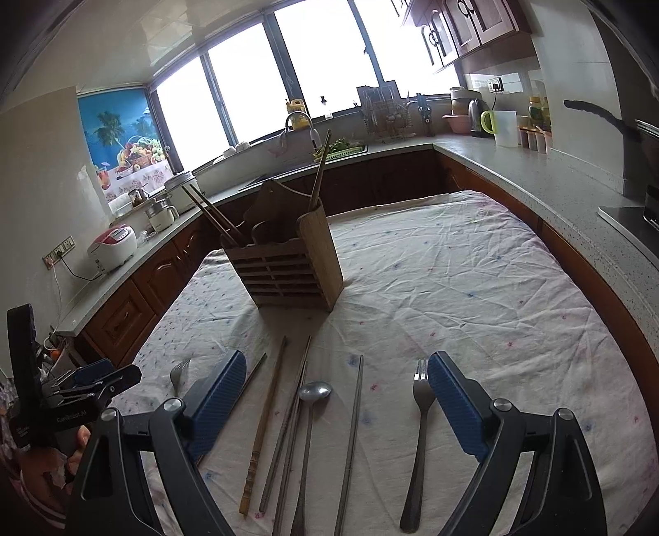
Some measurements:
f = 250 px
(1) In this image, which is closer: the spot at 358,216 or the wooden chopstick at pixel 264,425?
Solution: The wooden chopstick at pixel 264,425
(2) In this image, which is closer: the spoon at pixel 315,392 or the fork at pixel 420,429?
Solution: The fork
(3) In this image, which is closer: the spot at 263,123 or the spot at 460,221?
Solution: The spot at 460,221
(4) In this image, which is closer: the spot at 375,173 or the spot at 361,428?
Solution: The spot at 361,428
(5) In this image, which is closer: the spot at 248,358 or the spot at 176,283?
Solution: The spot at 248,358
